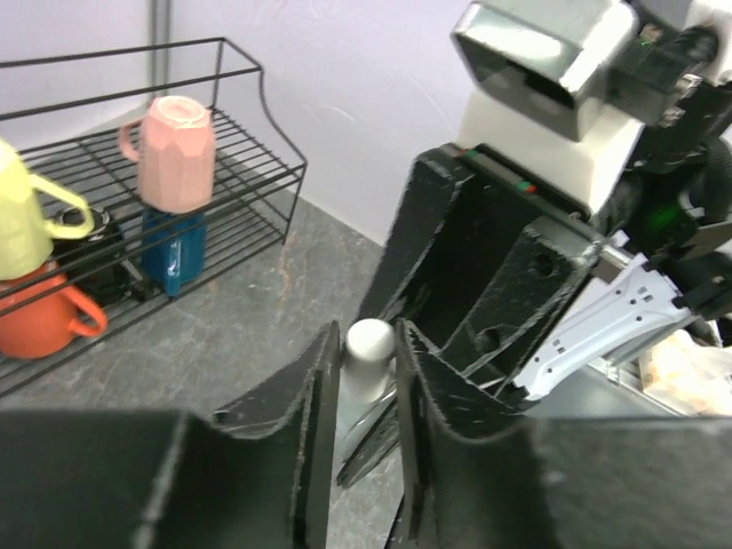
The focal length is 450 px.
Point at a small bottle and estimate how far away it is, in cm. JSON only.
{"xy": [370, 337], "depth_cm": 14.0}
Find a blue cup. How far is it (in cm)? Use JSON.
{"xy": [174, 262], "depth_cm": 55.7}
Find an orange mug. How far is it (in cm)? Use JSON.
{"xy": [39, 328], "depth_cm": 46.0}
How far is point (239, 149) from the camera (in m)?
0.868
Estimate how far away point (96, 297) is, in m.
0.527
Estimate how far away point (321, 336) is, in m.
0.128
